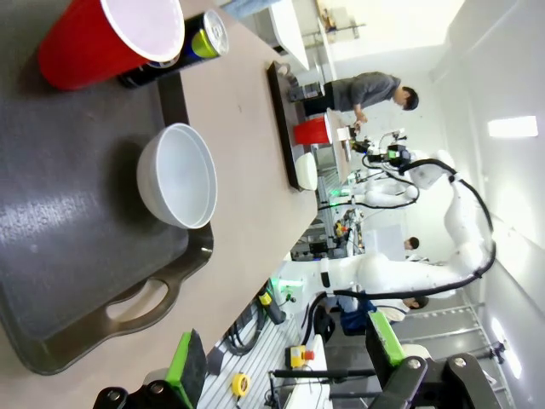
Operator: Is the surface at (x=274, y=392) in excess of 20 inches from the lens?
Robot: Yes
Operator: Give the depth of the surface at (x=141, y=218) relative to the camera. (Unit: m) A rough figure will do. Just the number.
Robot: 0.33
